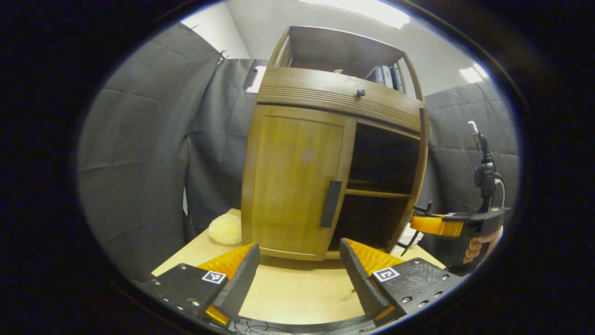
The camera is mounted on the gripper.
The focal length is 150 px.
Prompt: distance the small dark knob seen at (360, 93) and the surface at (182, 231)
(Unit: centimetres)
Response: about 126.2 cm

Prompt: Point to the shoe cabinet.
Response: (325, 153)

Prompt: How far does the camera sit from the surface at (195, 215), in centimetres?
Response: about 92.1 cm

